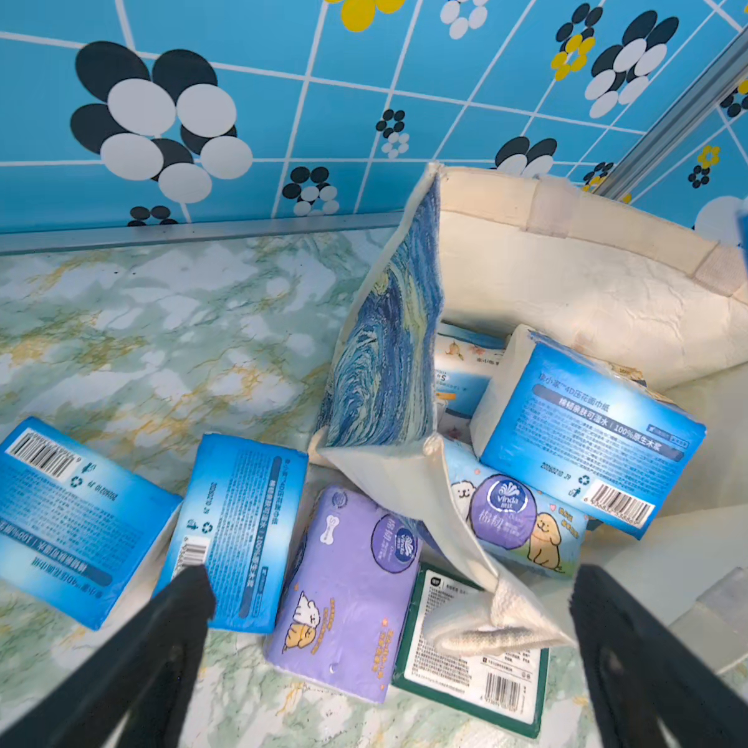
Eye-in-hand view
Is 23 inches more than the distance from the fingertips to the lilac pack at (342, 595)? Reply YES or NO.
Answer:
YES
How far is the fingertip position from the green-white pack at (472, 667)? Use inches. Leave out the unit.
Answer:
13.4
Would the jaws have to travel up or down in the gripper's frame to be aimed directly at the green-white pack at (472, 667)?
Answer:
down
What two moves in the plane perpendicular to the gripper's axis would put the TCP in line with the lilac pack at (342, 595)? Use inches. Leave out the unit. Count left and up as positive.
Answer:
1.3, -9.3
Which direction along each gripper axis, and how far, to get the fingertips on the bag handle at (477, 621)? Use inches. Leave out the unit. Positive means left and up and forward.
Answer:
-1.9, -4.9, 2.8
